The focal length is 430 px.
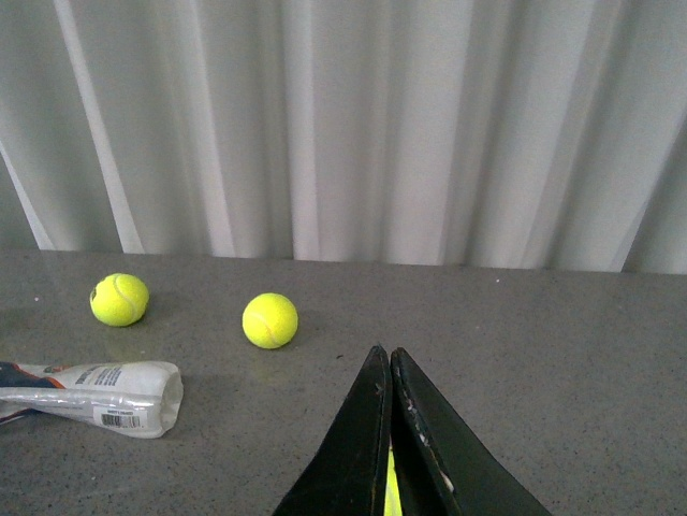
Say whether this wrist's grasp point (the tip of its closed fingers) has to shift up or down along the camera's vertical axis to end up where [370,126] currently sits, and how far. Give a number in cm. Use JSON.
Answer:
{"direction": "up", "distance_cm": 22.2}

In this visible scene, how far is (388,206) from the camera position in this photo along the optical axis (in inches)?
27.07

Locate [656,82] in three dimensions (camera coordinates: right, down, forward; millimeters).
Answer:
(420, -244, 570)

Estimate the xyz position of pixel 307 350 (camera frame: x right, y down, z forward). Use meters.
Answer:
(-0.045, 0.108, 0.527)

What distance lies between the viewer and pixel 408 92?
0.588 meters

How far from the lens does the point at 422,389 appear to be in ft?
0.271

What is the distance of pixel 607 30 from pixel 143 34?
608 millimetres

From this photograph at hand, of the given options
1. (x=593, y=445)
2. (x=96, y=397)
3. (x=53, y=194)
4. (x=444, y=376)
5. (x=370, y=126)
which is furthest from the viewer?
(x=53, y=194)

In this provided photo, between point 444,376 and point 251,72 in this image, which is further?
point 251,72

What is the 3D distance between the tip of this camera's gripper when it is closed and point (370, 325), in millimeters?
477

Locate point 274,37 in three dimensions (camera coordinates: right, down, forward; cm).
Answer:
(-9.3, -30.1, 56.5)

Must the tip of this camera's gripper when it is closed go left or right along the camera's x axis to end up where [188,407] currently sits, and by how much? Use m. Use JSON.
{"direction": "left", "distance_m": 0.172}

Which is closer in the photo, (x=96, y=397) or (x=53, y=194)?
(x=96, y=397)

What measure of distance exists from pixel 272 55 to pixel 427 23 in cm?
20.9

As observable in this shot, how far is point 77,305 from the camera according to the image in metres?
0.590

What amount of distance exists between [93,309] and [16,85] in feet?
1.108

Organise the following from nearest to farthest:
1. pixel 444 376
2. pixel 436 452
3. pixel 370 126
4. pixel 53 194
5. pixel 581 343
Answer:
pixel 436 452 → pixel 444 376 → pixel 581 343 → pixel 370 126 → pixel 53 194

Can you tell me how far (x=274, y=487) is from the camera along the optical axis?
1.236 ft

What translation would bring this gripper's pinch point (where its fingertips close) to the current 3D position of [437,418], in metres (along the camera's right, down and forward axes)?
(0.008, 0.005, -0.026)

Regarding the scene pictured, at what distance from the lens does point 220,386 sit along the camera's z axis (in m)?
0.475

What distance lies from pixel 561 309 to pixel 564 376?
145mm

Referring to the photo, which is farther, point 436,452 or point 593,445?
point 593,445

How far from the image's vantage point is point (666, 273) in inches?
28.11

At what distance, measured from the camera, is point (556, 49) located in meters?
0.552

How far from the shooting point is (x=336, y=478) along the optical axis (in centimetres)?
6.2

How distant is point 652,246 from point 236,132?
2.295ft

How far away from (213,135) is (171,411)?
0.374 metres
